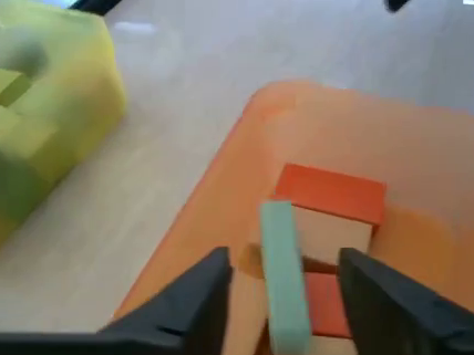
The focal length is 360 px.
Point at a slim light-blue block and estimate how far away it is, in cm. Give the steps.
Pixel: (288, 322)
Endpoints: (266, 280), (302, 275)
Size in pixels = √((302 - 266)² + (280 - 275)²) = 36 px
Actual size ≈ 1.5 cm
Depth = focal length × actual size / size in pixels = 360 × 1.5 / 36 = 15.0 cm
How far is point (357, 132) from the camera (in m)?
0.187
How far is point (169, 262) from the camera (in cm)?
14.4
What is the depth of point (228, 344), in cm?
16.2
